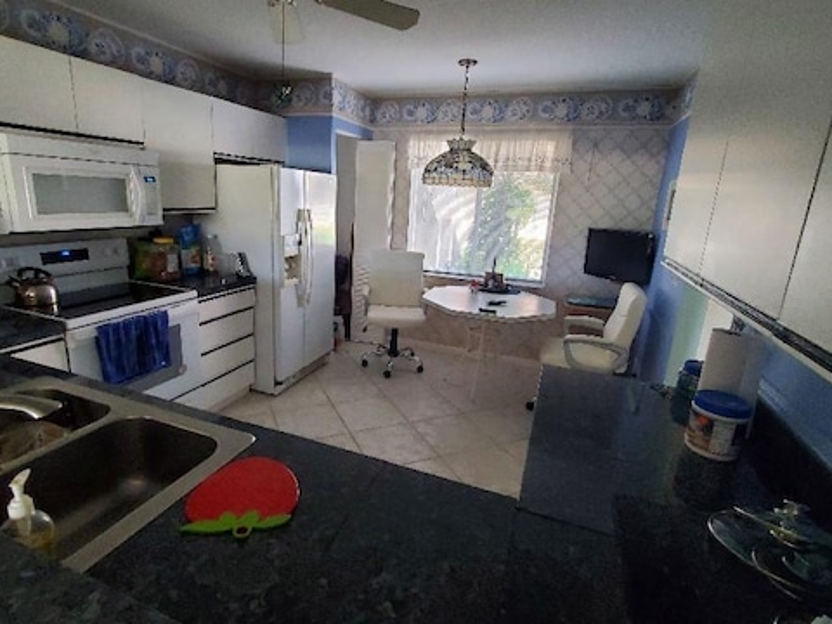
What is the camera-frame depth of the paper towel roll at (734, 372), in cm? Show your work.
Edge pixels: (738, 331), (726, 392)
Real size across the view ≈ 17.2 cm
Apparent size = sqrt((738 - 726)^2 + (392 - 331)^2) = 62 px
Focal length ≈ 450 px
Depth = focal length * real size / apparent size = 450 * 17.2 / 62 = 124.8 cm
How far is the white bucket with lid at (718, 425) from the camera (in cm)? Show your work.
Edge pixels: (725, 392), (708, 459)
Real size across the view ≈ 17.4 cm
Apparent size = sqrt((725 - 708)^2 + (459 - 392)^2) = 69 px
Depth = focal length * real size / apparent size = 450 * 17.4 / 69 = 113.5 cm
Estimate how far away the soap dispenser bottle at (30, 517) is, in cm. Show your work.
Edge pixels: (15, 475), (50, 555)
Real size across the view ≈ 13.5 cm
Apparent size = sqrt((50 - 15)^2 + (555 - 475)^2) = 87 px
Depth = focal length * real size / apparent size = 450 * 13.5 / 87 = 69.8 cm
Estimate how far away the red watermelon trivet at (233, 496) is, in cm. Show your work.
Edge pixels: (187, 496), (300, 496)
Real size across the view ≈ 22.3 cm
Apparent size = 300 - 187 = 113 px
Depth = focal length * real size / apparent size = 450 * 22.3 / 113 = 88.8 cm
